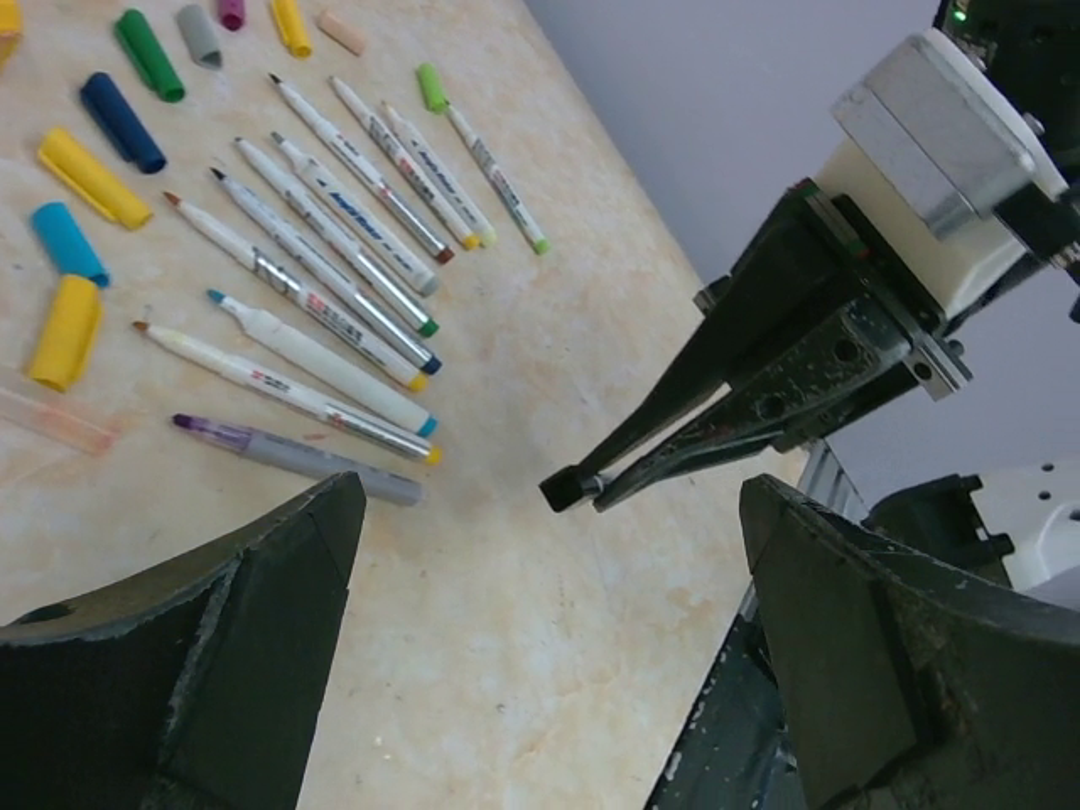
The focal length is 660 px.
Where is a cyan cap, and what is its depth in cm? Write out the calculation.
Location: (54, 223)
Edges: (42, 206), (87, 279)
Size in the image = sqrt((87 - 42)^2 + (279 - 206)^2) = 86 px
Real size: about 3.0 cm
Distance = focal length * real size / size in the image = 660 * 3.0 / 86 = 23.0 cm
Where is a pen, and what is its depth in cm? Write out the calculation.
Location: (238, 370)
Edges: (134, 323), (437, 459)
Size in the image = sqrt((437 - 134)^2 + (459 - 323)^2) = 332 px
Real size: about 13.1 cm
Distance = focal length * real size / size in the image = 660 * 13.1 / 332 = 26.0 cm
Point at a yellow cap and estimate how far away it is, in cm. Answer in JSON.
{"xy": [64, 345], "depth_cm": 20.7}
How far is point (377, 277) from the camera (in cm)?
33.3
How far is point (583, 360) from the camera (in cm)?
46.2
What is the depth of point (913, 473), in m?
0.738
